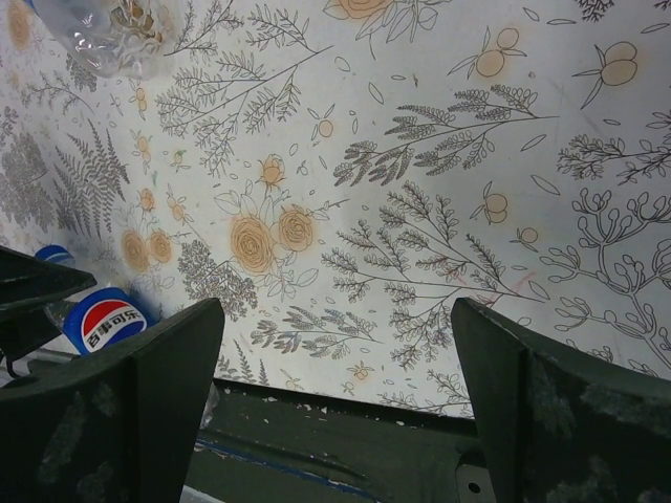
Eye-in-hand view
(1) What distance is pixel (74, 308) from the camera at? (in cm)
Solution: 34.4 centimeters
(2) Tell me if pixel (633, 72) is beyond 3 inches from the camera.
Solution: Yes
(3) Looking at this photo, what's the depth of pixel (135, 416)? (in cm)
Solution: 8.8 centimeters
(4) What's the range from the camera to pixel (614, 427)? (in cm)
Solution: 6.1 centimeters
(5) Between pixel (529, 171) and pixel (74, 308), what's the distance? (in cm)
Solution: 35.9 centimeters
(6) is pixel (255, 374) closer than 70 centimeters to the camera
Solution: Yes
